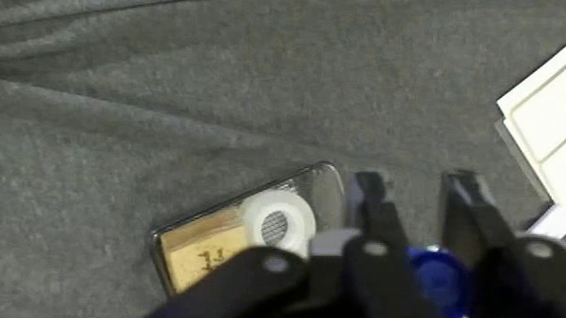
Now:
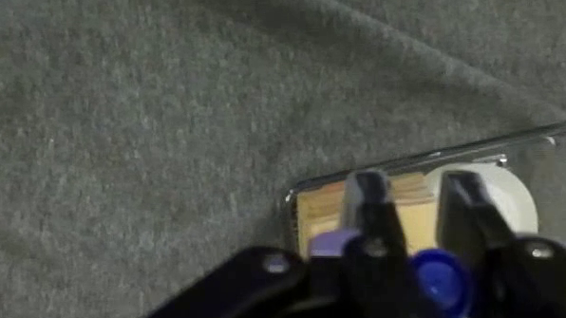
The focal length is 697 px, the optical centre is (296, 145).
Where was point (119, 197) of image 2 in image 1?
[31, 264]
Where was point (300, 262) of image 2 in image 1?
on the gripper
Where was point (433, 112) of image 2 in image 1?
[230, 164]
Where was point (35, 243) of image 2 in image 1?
out of view
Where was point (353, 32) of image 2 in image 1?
[168, 125]
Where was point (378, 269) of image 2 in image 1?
on the gripper
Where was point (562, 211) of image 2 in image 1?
[325, 209]
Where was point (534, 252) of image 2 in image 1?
on the gripper
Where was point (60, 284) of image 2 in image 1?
out of view
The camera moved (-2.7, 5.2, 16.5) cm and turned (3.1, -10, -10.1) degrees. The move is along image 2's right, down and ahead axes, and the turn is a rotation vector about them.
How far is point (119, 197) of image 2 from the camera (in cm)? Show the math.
In image 1: (31, 264)
Lens distortion: small
With the camera's turn undone = (31, 264) rotated by (-3.1, 10, 10.1) degrees = (142, 260)
Shift in y = 260 - 197 = 63 px
Pixels from centre = 260 - 145 = 115 px
Depth = (focal length · move down - pixels from centre · move ahead) / shift = (697 · 5.2 - 115 · 16.5) / 63 = (3624.4 - 1897.5) / 63 = 1726.9 / 63 = 27.4 cm
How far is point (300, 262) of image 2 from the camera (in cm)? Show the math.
In image 1: it moves with the camera, so can't triangulate
Depth by eye ≈ 12.2 cm
